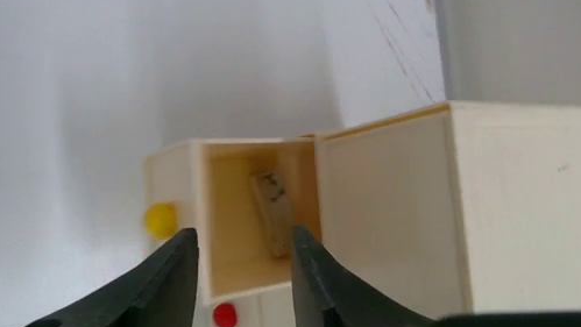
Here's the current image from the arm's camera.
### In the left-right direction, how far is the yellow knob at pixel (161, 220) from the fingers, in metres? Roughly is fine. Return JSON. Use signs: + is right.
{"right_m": -0.04}

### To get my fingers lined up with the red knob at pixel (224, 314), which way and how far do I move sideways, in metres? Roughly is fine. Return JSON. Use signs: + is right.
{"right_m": -0.02}

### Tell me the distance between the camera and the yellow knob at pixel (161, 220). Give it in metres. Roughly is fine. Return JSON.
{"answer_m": 0.23}

